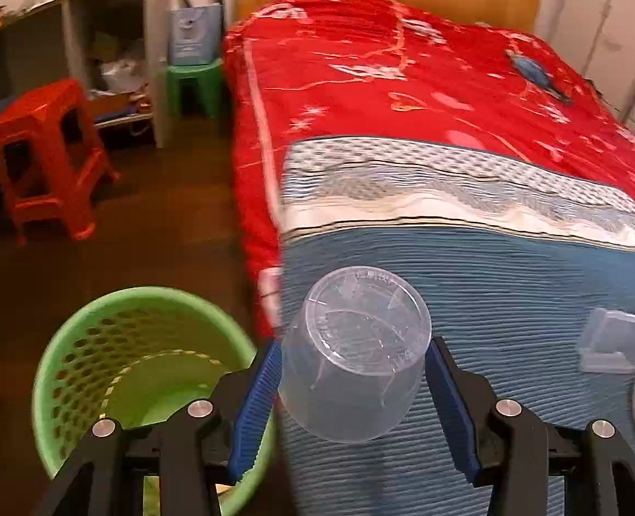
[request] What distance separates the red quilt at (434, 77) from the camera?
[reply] 27.7 inches
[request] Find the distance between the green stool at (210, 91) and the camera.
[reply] 55.4 inches
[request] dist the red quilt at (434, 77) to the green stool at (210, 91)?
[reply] 43.7 inches
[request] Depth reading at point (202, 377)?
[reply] 19.0 inches
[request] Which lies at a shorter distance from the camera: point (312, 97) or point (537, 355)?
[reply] Point (537, 355)
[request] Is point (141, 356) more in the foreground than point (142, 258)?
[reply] Yes
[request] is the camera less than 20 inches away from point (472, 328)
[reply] Yes
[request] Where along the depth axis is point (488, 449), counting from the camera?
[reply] 2.4 inches
